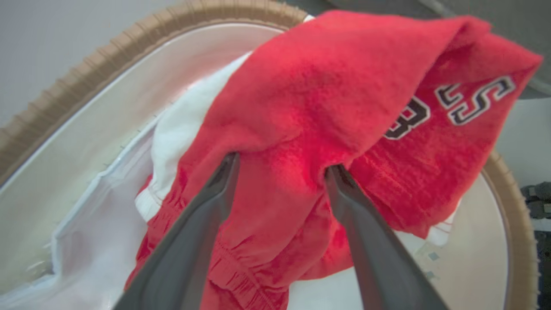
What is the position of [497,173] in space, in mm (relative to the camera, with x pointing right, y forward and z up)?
(127, 116, -14)

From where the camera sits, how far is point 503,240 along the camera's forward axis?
10.8 centimetres

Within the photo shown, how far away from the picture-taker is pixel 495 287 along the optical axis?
0.342 feet

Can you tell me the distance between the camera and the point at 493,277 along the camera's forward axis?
0.108 m

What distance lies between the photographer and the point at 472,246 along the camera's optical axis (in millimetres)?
123

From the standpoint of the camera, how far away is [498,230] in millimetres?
112

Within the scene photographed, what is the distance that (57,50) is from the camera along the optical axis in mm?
193

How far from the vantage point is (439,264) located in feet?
0.457

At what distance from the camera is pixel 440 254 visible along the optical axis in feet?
0.462

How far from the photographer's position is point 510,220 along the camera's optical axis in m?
0.109
